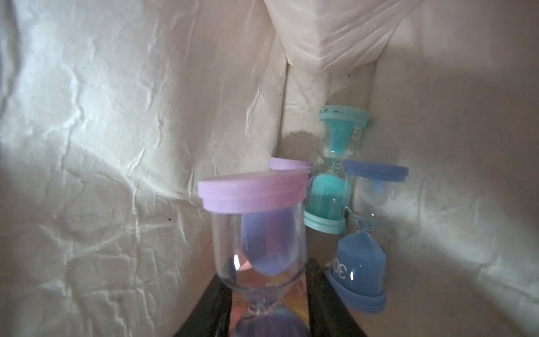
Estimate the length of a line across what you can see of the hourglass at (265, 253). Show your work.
Physical span ≈ 3.6 cm
Edge pixels: (214, 254), (306, 253)
Apparent span = √((306 − 214)² + (254 − 253)²) = 92 px
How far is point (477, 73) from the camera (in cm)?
10.9
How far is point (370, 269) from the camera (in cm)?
13.5
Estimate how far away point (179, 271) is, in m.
0.12
